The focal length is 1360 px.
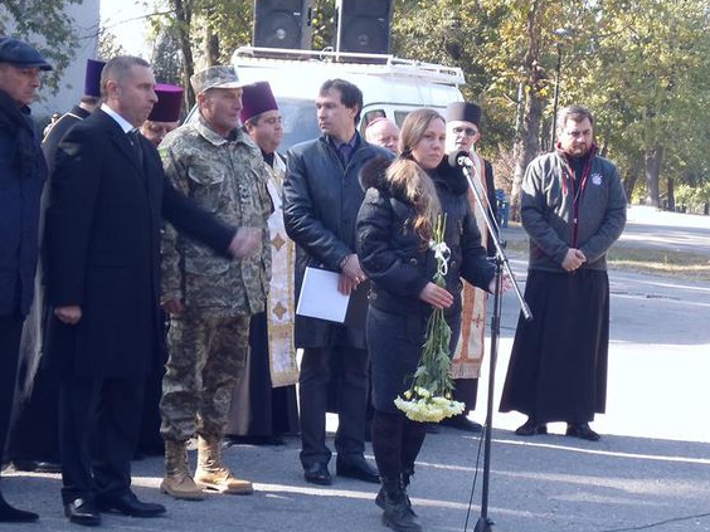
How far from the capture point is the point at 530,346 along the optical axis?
30.0ft

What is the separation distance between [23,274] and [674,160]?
72553 millimetres

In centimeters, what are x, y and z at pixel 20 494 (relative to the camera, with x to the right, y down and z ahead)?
(-168, 115, 692)

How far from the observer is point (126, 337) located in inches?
252

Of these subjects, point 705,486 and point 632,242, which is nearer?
point 705,486

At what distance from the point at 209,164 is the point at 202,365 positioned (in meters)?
1.01

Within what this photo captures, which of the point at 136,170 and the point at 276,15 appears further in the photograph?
the point at 276,15

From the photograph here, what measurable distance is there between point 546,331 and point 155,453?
108 inches

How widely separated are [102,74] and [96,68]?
27.9 inches

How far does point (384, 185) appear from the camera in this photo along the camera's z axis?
6.42 meters

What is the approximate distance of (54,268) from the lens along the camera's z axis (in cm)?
630

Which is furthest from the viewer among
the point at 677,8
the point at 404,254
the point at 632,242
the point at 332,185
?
the point at 677,8

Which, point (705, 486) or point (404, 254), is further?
point (705, 486)

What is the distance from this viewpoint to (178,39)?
3723cm

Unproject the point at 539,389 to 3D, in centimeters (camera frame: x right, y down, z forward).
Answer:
(123, 82, 901)

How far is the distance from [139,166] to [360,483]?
2.24 meters

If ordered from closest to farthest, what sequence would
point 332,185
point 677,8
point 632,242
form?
point 332,185 < point 632,242 < point 677,8

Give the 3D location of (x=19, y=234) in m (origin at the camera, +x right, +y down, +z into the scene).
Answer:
(-1.48, -0.14, 6.10)

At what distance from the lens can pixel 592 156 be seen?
9.18 metres

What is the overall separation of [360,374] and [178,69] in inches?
1496

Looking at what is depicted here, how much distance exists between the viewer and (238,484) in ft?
23.3

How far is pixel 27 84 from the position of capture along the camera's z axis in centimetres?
614

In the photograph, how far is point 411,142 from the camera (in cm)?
650
